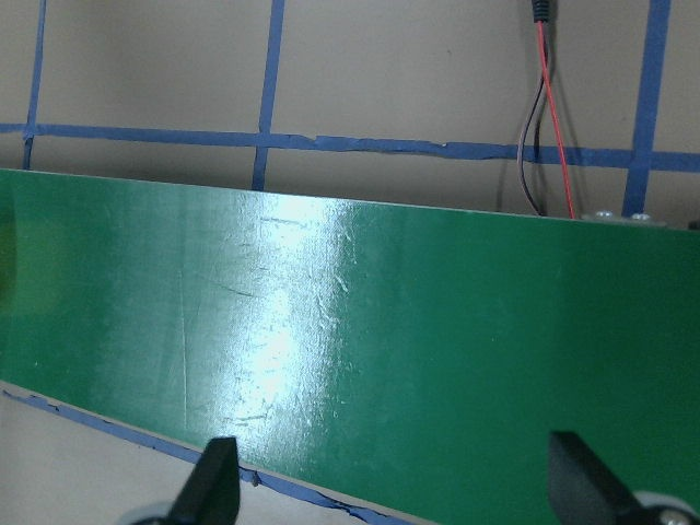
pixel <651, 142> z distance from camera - 27.0 cm.
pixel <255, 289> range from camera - 28.1 cm.
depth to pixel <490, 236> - 23.4 cm.
